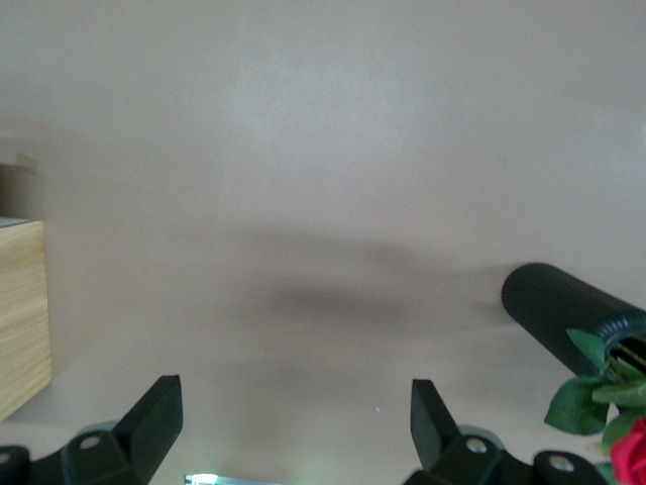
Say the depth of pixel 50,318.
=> Around 58.2 centimeters
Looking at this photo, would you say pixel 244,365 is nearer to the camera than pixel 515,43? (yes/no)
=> No
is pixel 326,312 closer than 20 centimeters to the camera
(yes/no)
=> No
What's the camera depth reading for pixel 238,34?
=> Around 49.6 centimeters
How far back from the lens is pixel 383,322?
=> Around 57.8 centimeters
